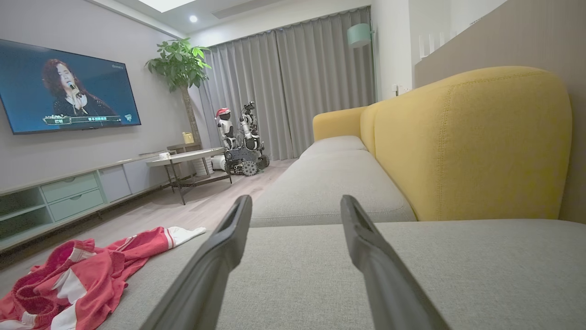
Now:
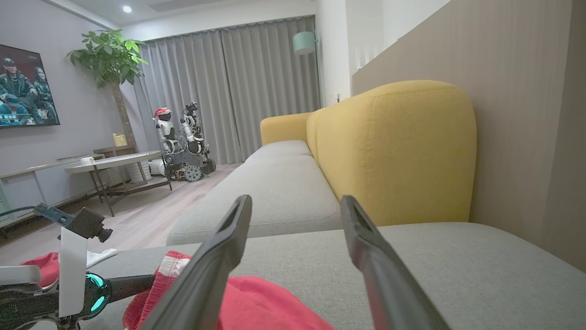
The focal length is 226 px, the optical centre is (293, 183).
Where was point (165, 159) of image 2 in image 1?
[225, 155]
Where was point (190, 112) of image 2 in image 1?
[248, 111]
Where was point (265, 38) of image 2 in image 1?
[319, 34]
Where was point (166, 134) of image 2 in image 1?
[226, 133]
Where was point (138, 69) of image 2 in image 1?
[203, 74]
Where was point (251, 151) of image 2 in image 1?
[303, 147]
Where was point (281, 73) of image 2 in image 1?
[334, 68]
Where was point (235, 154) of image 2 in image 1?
[287, 151]
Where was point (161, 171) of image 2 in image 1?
[221, 166]
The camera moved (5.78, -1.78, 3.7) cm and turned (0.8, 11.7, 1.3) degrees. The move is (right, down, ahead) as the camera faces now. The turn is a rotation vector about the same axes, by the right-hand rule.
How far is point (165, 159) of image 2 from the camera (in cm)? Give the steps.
Same point in image 1: (225, 155)
Lens distortion: small
With the camera's turn undone = (225, 155) rotated by (-0.8, -11.7, -1.3) degrees = (170, 158)
Parallax in x = 170 - 165 = 5 px, too small to triangulate
Depth ~ 299.5 cm
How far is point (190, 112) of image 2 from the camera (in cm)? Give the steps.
Same point in image 1: (248, 111)
Lens distortion: small
With the camera's turn undone = (248, 111) rotated by (-0.8, -11.7, -1.3) degrees = (196, 112)
Parallax in x = 196 - 190 = 6 px, too small to triangulate
Depth ~ 285.4 cm
